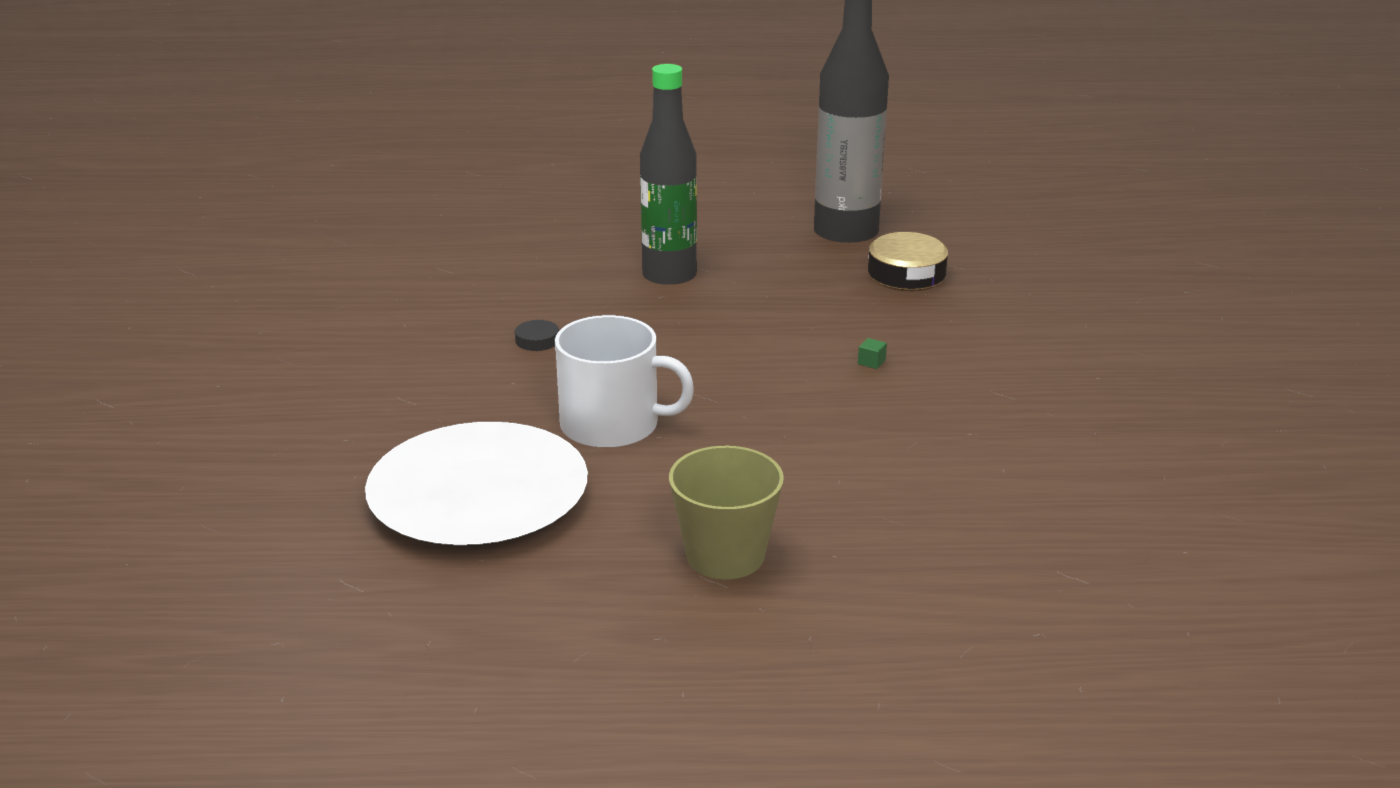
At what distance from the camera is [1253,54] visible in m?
2.31

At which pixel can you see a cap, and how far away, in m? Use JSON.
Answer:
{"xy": [536, 335], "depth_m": 1.492}

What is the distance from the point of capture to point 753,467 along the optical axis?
119.1 centimetres

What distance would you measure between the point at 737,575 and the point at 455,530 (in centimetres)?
23.5

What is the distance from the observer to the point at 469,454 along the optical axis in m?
1.31

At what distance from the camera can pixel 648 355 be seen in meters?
1.31

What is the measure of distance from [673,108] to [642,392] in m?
0.36

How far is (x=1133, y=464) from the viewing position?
4.301 ft

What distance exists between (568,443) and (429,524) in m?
0.15

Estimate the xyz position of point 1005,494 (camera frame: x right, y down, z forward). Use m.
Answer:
(0.260, 0.086, 1.271)

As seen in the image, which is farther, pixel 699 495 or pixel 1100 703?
pixel 699 495

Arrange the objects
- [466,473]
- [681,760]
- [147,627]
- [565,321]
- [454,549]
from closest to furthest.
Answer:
[681,760] < [147,627] < [454,549] < [466,473] < [565,321]

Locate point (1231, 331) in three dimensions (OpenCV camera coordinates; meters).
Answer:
(0.543, -0.064, 1.525)

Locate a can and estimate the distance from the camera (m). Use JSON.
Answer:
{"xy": [907, 261], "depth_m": 1.587}

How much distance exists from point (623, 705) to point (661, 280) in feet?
2.19

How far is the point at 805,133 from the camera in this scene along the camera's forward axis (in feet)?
6.61

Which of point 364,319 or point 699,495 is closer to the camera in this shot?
point 699,495

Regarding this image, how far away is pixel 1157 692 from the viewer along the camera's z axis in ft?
3.47

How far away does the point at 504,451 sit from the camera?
4.313 ft
